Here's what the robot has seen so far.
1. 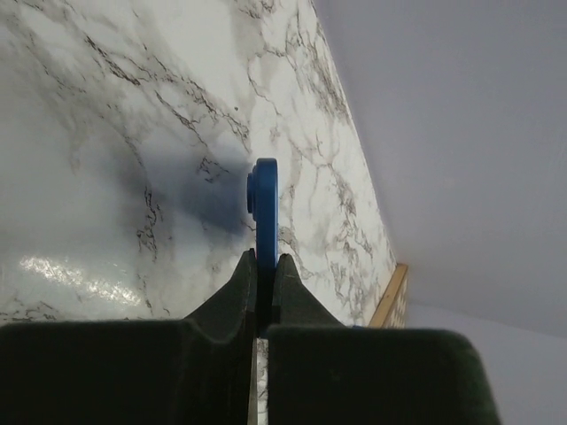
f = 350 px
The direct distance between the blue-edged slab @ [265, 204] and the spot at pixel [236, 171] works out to 5 inches.
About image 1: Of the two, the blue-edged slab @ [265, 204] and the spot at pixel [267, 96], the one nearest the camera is the blue-edged slab @ [265, 204].
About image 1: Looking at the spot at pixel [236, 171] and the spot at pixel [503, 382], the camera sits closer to the spot at pixel [236, 171].
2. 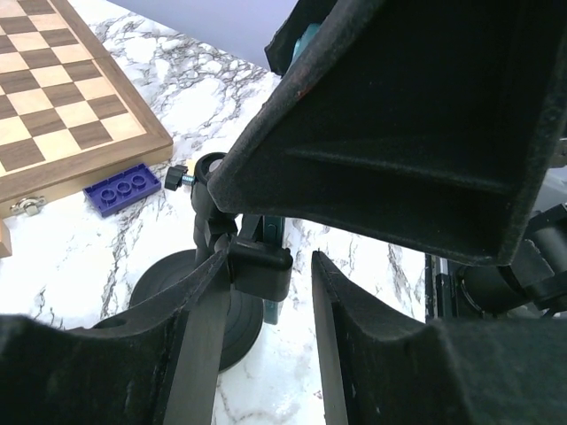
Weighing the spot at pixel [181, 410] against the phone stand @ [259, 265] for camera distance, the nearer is the spot at pixel [181, 410].
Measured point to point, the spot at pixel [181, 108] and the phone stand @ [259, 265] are 14 inches apart.
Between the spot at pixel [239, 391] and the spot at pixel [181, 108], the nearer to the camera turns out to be the spot at pixel [239, 391].
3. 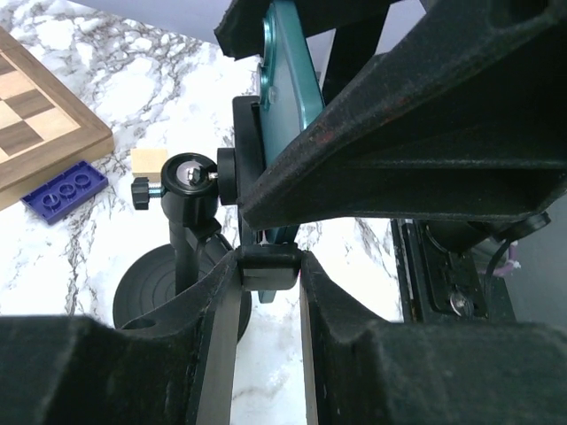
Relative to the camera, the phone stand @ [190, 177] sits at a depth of 6 inches.
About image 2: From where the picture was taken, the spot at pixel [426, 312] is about 15 inches away.
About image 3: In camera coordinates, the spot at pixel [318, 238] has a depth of 15 inches.
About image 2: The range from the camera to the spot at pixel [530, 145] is 2 inches.
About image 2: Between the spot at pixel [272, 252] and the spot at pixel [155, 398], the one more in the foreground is the spot at pixel [155, 398].
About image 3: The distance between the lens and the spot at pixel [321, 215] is 4 inches.
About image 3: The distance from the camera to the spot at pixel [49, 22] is 17 inches.
